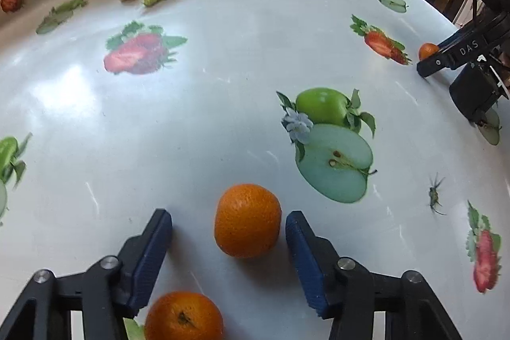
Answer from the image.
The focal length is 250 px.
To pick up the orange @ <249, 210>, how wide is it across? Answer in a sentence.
The orange @ <249, 210> has a width of 2.8 cm.
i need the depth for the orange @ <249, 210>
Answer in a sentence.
From the lens, the orange @ <249, 210> is about 9.7 cm away.
